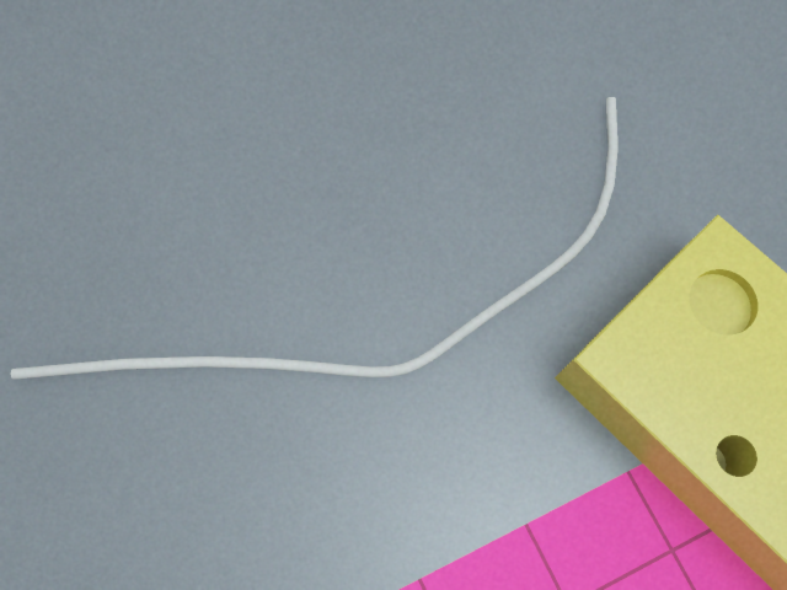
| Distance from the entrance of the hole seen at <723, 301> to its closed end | 0.2 in |
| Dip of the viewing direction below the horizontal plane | 73 deg |
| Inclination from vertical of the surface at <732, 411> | 90 deg |
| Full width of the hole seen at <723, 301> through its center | 0.8 in |
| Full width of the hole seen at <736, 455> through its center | 0.4 in |
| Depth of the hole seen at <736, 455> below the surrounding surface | 0.8 in |
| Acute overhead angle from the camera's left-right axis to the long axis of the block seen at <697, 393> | 46 deg |
